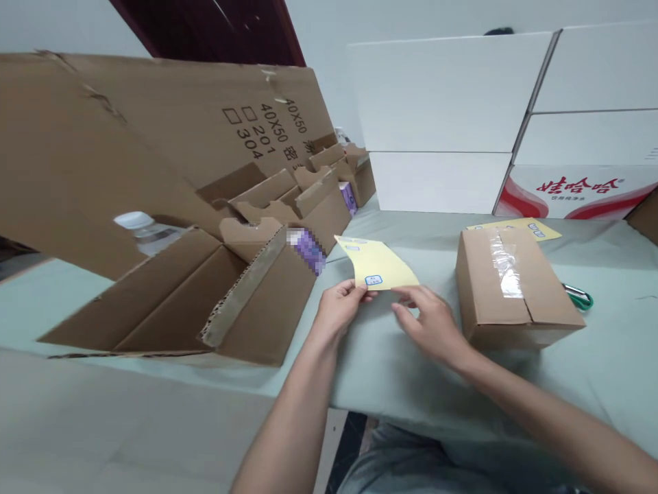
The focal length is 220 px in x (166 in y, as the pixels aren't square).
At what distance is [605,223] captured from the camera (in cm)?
36.8

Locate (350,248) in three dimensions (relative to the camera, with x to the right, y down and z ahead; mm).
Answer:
(41, 5, 444)

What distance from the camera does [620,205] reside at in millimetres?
340

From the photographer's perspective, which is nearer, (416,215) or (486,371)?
(486,371)

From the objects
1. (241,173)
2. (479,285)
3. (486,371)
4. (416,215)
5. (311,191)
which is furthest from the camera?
(416,215)

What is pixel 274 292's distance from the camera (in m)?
0.369

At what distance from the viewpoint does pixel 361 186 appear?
2.269 ft

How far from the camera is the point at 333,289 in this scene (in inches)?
13.48

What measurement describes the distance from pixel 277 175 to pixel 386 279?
41.0 centimetres

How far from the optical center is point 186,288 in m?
0.396

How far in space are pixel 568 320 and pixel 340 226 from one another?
21.42 inches

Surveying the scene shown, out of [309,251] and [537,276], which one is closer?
[537,276]

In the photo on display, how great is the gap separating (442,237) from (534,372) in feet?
1.298

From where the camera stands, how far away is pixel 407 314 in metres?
0.251

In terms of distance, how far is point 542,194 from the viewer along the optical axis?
0.411 m

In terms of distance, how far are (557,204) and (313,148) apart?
2.334ft

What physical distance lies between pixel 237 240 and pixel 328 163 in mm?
445

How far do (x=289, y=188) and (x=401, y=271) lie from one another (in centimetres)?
39.7

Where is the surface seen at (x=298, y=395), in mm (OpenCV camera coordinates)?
(-31, 216, 264)

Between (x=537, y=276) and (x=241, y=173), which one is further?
(x=241, y=173)

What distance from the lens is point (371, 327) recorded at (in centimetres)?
35.7

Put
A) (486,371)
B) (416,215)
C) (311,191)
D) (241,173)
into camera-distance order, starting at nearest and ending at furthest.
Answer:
1. (486,371)
2. (311,191)
3. (241,173)
4. (416,215)

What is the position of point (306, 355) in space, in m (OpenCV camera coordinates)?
(-0.024, 0.172, 0.284)
